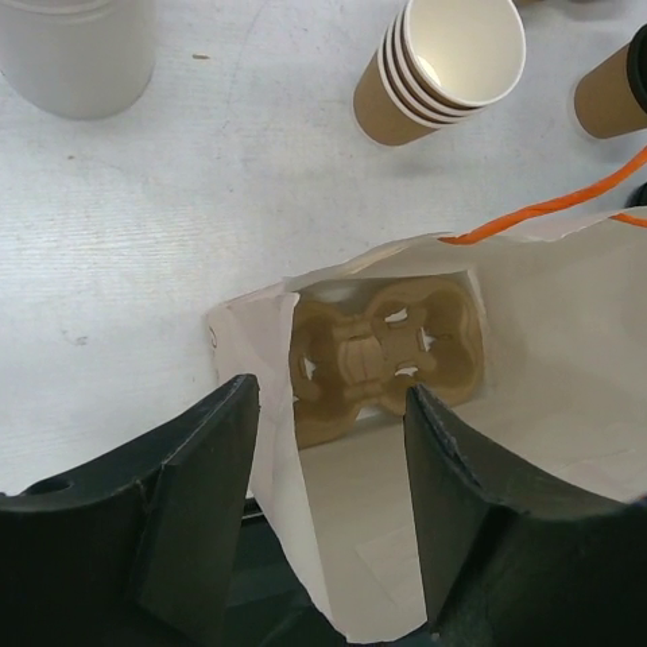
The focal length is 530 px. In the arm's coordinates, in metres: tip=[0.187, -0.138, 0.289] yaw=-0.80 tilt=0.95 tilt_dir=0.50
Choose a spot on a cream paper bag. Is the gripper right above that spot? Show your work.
Cream paper bag: pixel (634, 367)
Spot straight below the gripper: (219, 357)
Error right in the picture: about 0.202 m
Error up in the picture: about 0.001 m
Picture right, in the arm's axes = (cos(yaw), sin(yaw)) = (cos(-0.80), sin(-0.80)) = (0.697, -0.717)
Picture up, in the arm's axes = (-sin(yaw), cos(yaw)) = (0.717, 0.697)
Move = error right * picture right + error up * picture up = 0.202 * (0.697, -0.717) + 0.001 * (0.717, 0.697) = (0.142, -0.144) m
Target = tip + move = (0.187, -0.138) + (0.142, -0.144) = (0.329, -0.282) m
Length of the move = sqrt(0.142^2 + (-0.144)^2) = 0.202 m
Lined up (within 0.02 m)? 0.202 >= 0.02, so no
